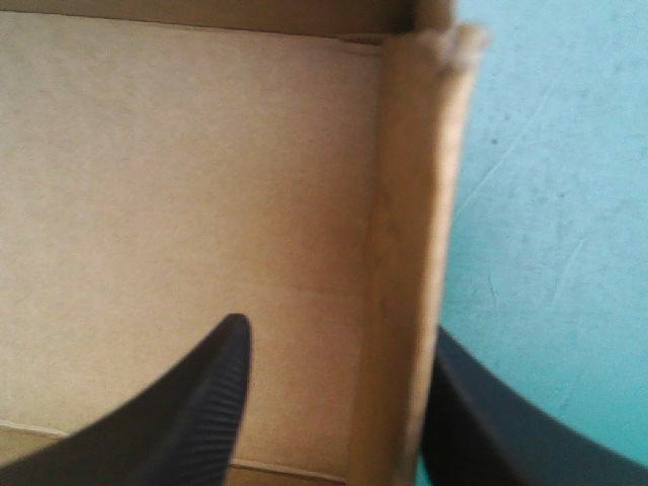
[request] What is the vertical displacement of the box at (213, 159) from the gripper axis in the gripper frame? A rough figure will do.
[reply] up 3 cm
[request] How far to go forward till I'm level with the box? A rough figure will do.
[reply] 8 cm
[request] Lateral shift needed to align the end effector with the box? A rough figure will do.
[reply] left 4 cm
